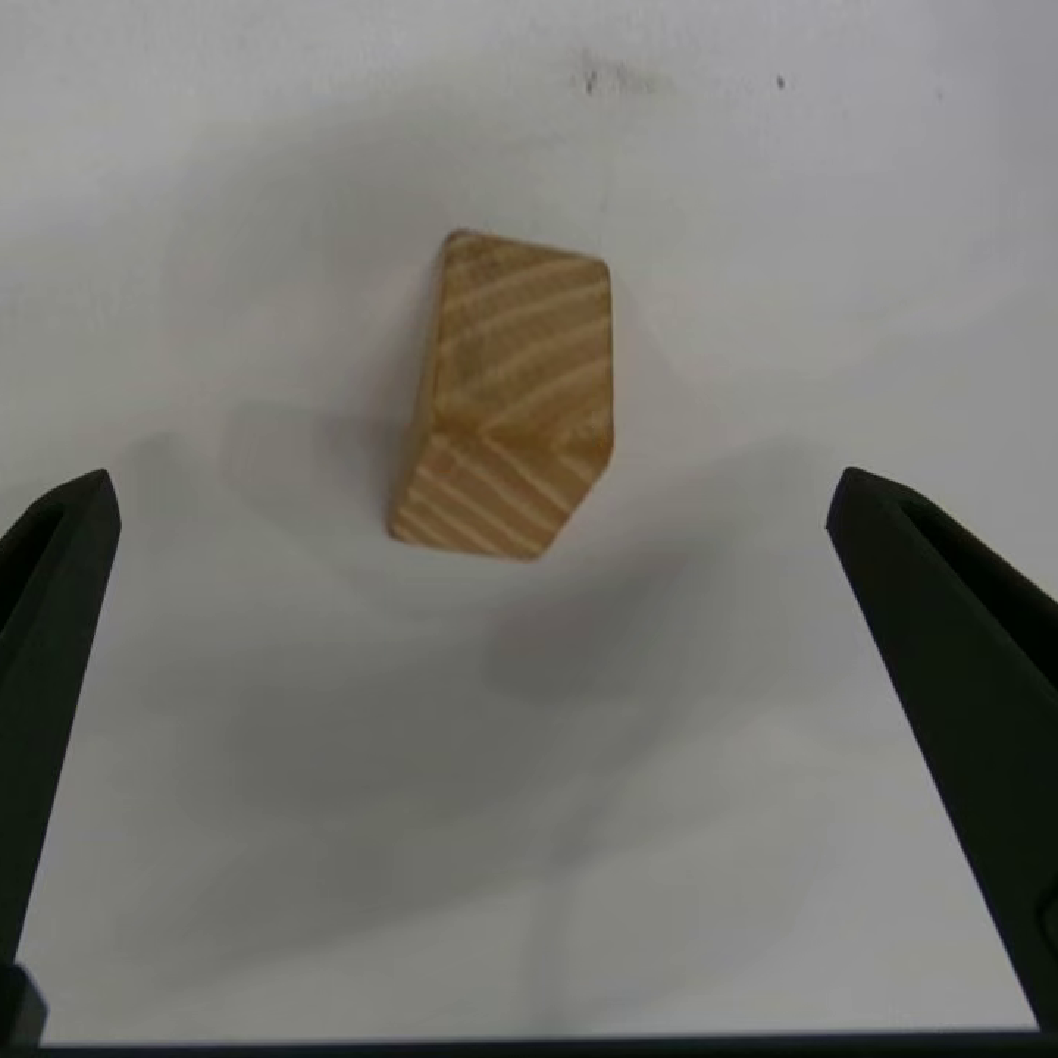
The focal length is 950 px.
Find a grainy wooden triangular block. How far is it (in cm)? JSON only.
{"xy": [510, 394], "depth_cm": 12.7}
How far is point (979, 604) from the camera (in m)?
0.096
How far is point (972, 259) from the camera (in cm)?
14.7
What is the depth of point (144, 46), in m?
0.131
